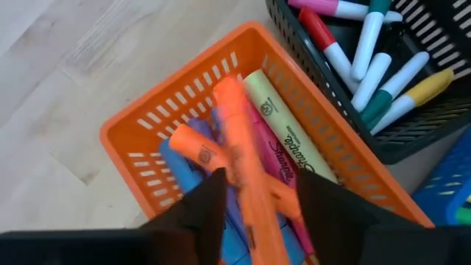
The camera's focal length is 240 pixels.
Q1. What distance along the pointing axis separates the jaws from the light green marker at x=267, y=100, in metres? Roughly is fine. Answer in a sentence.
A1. The forward offset of the light green marker at x=267, y=100 from the gripper's fingertips along the approach axis is 0.06 m.

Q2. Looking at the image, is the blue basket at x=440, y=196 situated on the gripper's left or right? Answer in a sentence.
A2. Horizontally, the blue basket at x=440, y=196 is offset from the gripper to the right.

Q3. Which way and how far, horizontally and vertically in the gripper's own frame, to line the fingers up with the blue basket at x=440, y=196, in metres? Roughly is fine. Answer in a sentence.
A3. To center the blue basket at x=440, y=196 on the tool axis, the gripper moves 0.10 m right and 0.02 m down.

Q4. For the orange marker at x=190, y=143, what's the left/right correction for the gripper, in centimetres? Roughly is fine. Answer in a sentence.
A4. In the left-right direction, the orange marker at x=190, y=143 is displaced from the claw by 4 cm left.

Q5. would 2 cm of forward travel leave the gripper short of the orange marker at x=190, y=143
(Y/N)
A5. Y

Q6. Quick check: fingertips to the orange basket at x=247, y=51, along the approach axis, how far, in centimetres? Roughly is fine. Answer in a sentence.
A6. The axial distance from the jaws to the orange basket at x=247, y=51 is 6 cm.

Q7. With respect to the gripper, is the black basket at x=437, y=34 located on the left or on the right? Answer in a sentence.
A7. Horizontally, the black basket at x=437, y=34 is offset from the gripper to the right.

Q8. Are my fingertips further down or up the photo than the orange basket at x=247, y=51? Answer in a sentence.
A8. In the photo, the fingertips appear further down.

